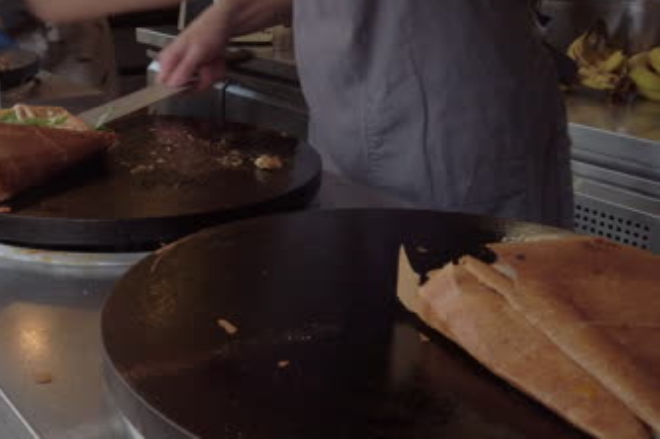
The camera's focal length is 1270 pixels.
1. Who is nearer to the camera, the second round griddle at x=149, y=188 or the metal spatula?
The second round griddle
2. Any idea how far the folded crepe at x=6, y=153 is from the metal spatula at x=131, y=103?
0.26 metres
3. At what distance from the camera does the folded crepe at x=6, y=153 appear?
1.18 metres
